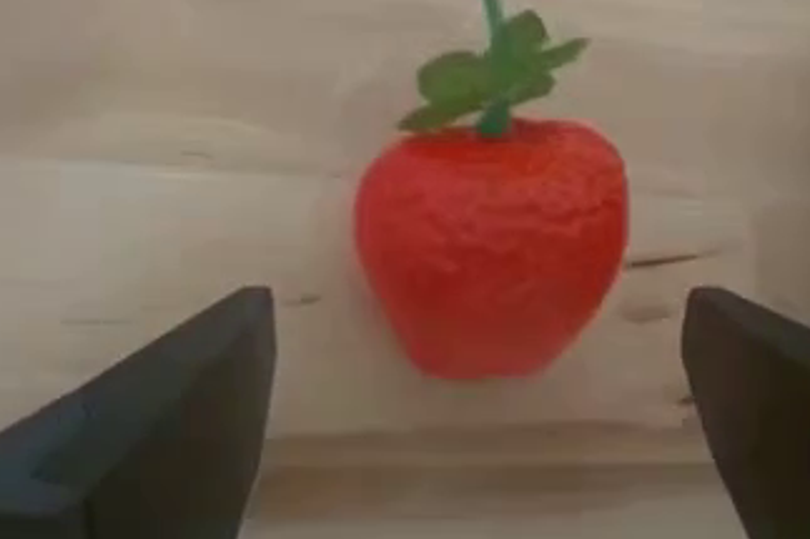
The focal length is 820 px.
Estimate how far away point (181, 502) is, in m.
0.07
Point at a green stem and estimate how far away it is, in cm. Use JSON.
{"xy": [497, 114], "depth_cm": 11.3}
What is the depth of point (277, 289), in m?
0.13
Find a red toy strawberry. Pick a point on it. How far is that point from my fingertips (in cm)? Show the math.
Where the fingertips would meet: pixel (493, 308), depth ≈ 10.9 cm
Red toy strawberry: pixel (490, 204), depth ≈ 10.5 cm
Ahead = object depth - fingertip depth = 10.5 - 10.9 = -0.4 cm
Right of the fingertips ≈ -0.1 cm
Down from the fingertips ≈ -1.4 cm
Straight-line distance = √(ahead² + right² + down²) = √((-0.4)² + (-0.1)² + (-1.4)²) = 1.5 cm
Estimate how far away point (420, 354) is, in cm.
11.7
